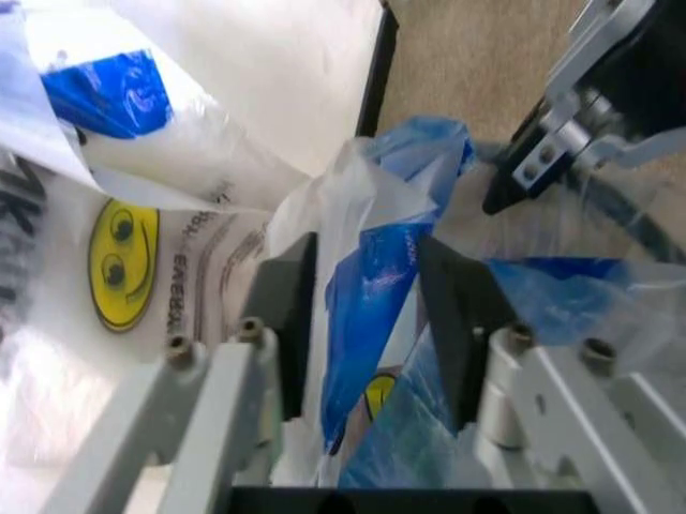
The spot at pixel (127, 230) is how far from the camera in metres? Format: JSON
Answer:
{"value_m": 0.332}
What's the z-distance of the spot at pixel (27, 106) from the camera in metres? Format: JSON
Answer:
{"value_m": 0.197}
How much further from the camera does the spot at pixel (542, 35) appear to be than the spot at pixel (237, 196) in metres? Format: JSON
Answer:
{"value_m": 0.157}
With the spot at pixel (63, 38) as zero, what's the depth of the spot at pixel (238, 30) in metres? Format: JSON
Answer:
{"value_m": 0.186}
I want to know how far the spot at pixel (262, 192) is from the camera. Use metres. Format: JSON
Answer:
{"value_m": 0.377}
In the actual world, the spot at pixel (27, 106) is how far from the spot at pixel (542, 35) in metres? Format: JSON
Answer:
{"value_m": 0.620}
